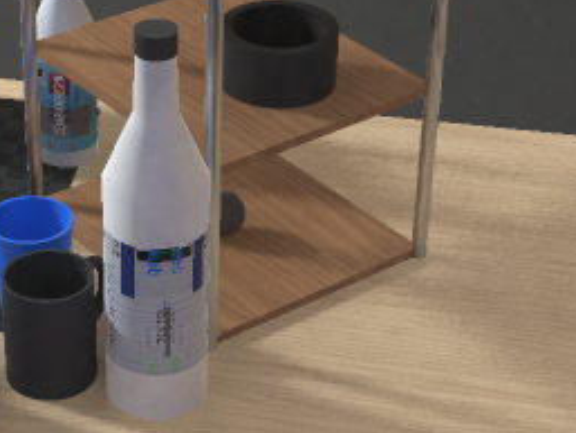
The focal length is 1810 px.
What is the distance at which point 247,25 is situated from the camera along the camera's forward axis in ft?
4.742

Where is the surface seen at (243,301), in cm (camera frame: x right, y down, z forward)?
(-3.6, 6.8, 144.6)

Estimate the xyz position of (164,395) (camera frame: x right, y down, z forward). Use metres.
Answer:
(-0.090, 0.131, 1.320)

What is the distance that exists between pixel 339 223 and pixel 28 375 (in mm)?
339

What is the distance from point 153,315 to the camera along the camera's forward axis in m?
1.280

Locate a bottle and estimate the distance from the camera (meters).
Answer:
(155, 243), 1.247 meters

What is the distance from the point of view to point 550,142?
169.7 centimetres

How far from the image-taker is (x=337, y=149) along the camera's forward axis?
65.85 inches

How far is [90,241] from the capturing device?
1.511m

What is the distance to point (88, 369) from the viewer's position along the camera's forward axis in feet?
4.428

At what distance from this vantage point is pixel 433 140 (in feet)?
4.796

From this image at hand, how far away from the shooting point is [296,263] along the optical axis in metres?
1.495
